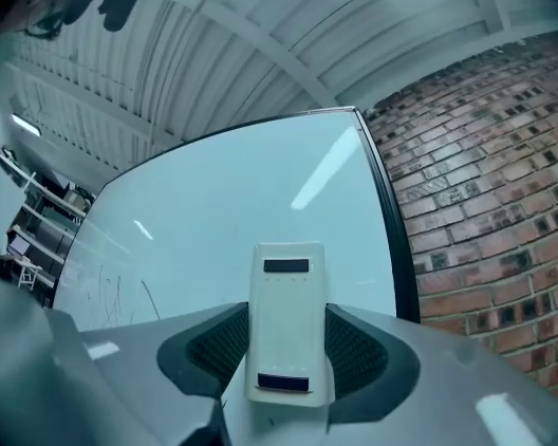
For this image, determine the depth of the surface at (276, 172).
221 millimetres
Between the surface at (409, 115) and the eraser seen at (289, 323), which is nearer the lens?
the eraser seen at (289, 323)
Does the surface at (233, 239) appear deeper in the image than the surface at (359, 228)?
yes
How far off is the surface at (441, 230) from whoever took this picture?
336 millimetres
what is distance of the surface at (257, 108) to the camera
1339 millimetres
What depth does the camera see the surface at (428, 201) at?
395 millimetres
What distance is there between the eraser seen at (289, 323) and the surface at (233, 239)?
114 millimetres
